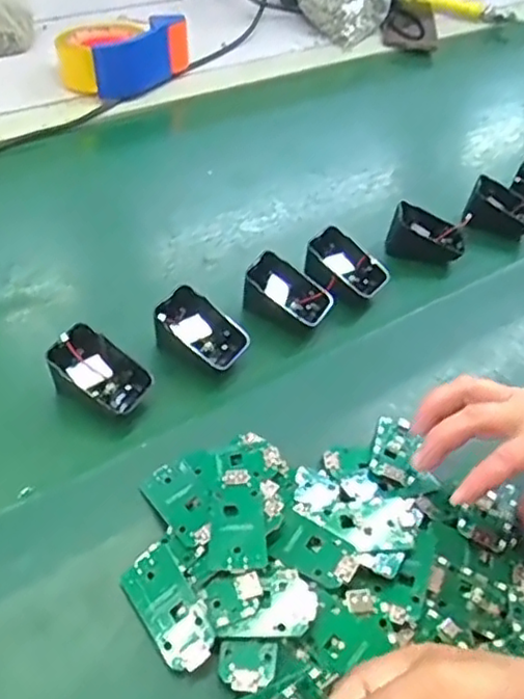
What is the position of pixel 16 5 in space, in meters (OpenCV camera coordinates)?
(-0.310, -0.433, 0.812)

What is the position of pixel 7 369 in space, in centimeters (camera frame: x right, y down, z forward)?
(-19.8, 1.5, 51.2)

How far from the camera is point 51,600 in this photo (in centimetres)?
37.0

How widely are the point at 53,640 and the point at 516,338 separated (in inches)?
16.38

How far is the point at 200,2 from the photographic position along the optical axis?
1000 millimetres

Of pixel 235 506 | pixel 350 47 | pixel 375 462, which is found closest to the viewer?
pixel 235 506

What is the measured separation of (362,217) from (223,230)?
0.13 m

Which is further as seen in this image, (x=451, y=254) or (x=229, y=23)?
(x=229, y=23)

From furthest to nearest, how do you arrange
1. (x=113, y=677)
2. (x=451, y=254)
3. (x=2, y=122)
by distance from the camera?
(x=2, y=122), (x=451, y=254), (x=113, y=677)

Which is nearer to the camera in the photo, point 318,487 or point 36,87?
point 318,487

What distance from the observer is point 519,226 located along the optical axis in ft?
2.22

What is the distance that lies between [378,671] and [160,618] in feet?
0.44

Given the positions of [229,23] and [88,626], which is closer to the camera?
[88,626]

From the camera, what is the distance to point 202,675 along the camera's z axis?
1.192ft

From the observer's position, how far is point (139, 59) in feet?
2.48

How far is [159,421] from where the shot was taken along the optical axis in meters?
0.48

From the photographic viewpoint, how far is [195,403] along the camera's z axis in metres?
0.49

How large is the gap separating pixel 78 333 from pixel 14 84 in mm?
455

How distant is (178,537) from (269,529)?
0.172 feet

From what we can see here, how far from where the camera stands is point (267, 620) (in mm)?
363

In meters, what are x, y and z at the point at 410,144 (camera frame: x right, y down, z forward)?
(0.224, -0.310, 1.026)

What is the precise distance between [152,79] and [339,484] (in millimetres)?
563

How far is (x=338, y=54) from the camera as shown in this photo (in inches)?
37.65
